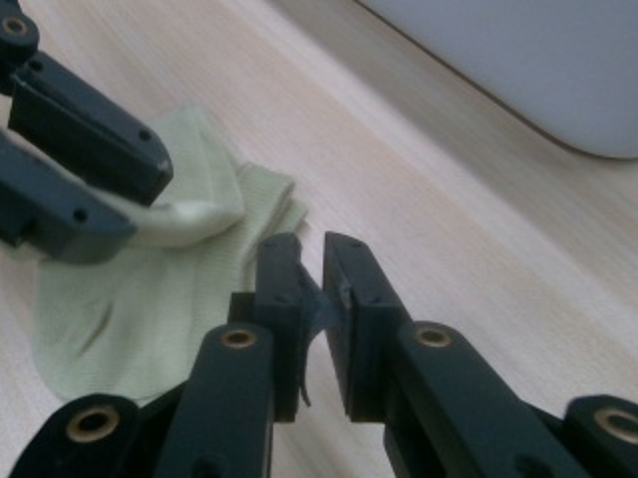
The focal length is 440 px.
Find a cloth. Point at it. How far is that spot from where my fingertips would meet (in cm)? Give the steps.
Where the fingertips would meet: at (302, 264), depth ~ 11.2 cm
Cloth: at (126, 311), depth ~ 14.7 cm
Ahead = object depth - fingertip depth = 14.7 - 11.2 = 3.5 cm
Right of the fingertips ~ -5.7 cm
Down from the fingertips ~ 1.8 cm
Straight-line distance = sqrt(ahead**2 + right**2 + down**2) = sqrt(3.5**2 + (-5.7)**2 + 1.8**2) = 6.9 cm
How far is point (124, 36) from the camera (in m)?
0.218
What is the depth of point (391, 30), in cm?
19.6
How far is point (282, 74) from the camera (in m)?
0.192
